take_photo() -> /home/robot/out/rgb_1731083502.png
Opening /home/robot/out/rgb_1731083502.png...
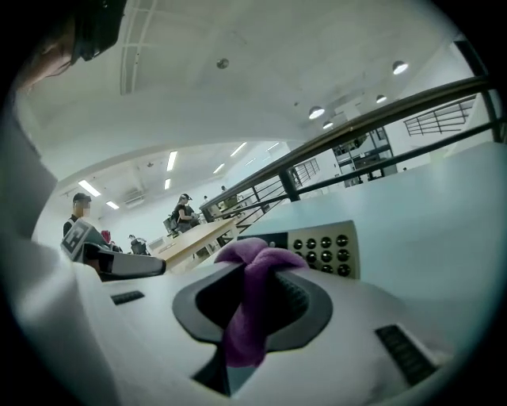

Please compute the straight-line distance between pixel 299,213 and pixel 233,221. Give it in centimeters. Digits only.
67.8
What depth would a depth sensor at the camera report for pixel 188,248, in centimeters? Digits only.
72.3
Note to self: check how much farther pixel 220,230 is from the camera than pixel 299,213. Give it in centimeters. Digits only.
49.0
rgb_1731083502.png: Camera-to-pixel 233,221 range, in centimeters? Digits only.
98.4
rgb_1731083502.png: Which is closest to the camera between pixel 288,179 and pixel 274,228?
pixel 274,228
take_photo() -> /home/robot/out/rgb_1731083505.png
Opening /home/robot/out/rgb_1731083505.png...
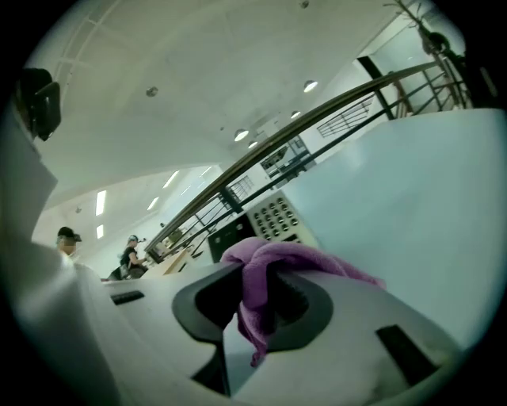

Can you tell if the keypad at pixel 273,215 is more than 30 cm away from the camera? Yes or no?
no
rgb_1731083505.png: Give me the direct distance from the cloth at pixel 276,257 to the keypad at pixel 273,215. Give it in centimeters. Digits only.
7.6
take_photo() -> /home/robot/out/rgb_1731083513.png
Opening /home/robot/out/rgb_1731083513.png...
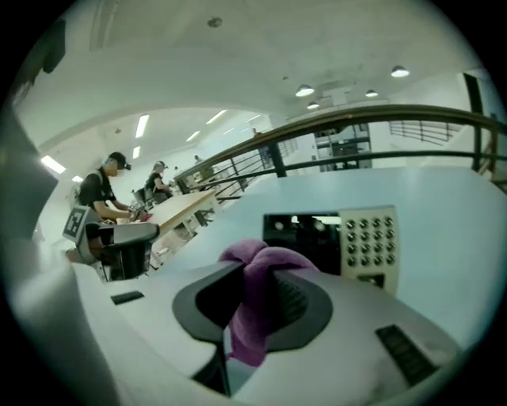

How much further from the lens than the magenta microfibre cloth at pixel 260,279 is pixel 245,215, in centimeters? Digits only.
32.7
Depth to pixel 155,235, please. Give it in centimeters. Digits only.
17.2
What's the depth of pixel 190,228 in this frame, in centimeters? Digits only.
189.6
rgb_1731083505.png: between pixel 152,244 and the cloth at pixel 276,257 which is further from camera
pixel 152,244
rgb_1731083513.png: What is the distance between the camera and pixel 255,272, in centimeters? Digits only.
9.3
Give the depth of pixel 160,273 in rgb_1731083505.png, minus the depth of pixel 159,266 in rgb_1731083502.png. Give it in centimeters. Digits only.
54.1
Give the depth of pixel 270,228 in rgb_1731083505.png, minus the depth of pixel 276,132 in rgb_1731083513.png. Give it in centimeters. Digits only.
-45.3
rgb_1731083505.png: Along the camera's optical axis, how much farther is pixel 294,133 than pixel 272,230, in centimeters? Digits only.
45.2
